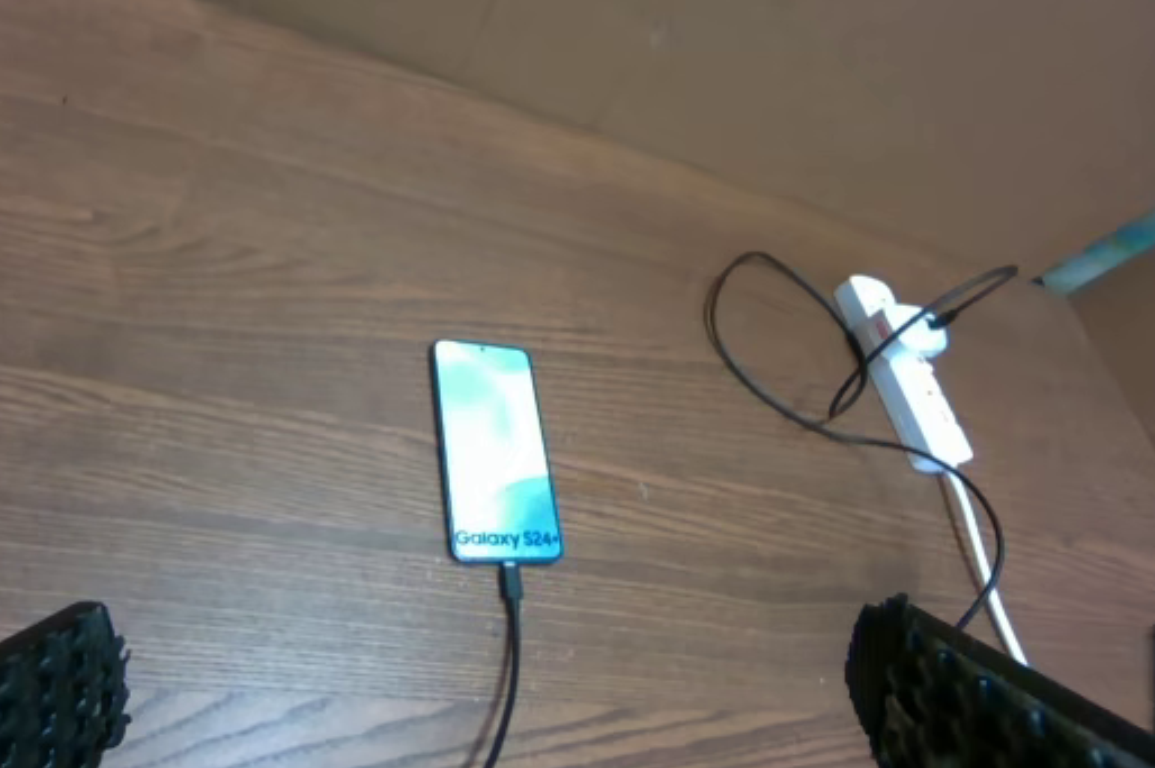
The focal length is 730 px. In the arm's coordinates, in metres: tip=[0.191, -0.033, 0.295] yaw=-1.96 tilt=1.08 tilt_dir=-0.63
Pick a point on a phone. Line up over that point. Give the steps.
Phone: pixel (502, 515)
Spot straight below the gripper: below the picture
Offset right in the picture: about 0.151 m
Offset up in the picture: about 0.157 m
Picture right, in the arm's axes = (cos(yaw), sin(yaw)) = (cos(-1.96), sin(-1.96)) = (-0.379, -0.925)
Picture up, in the arm's axes = (-sin(yaw), cos(yaw)) = (0.925, -0.379)
Move = offset right * picture right + offset up * picture up = 0.151 * (-0.379, -0.925) + 0.157 * (0.925, -0.379) = (0.088, -0.199) m
New position = tip + move = (0.191, -0.033) + (0.088, -0.199) = (0.279, -0.232) m
Length of the move = sqrt(0.088^2 + (-0.199)^2) = 0.218 m
Already lined up (within 0.02 m)? 0.218 >= 0.02, so no
